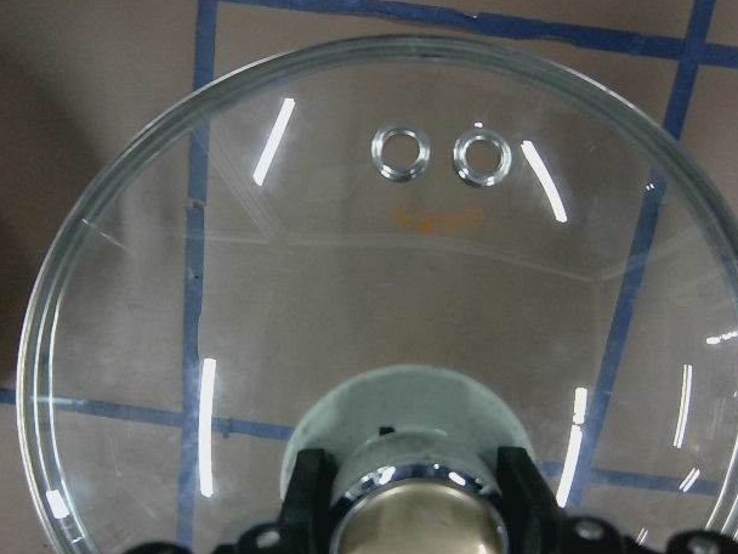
please estimate depth for the surface at (425, 105)
In millimeters, please. Tell me briefly.
The range from the camera to the surface at (425, 105) is 277 millimeters.
Looking at this photo, what's the depth of the surface at (617, 271) (millimeters)? Tell me briefly.
Looking through the camera, the surface at (617, 271) is about 316 millimeters away.
Distance of the surface at (416, 90) from the lens (millimeters)? Tell me briefly.
The distance from the camera to the surface at (416, 90) is 274 millimeters.
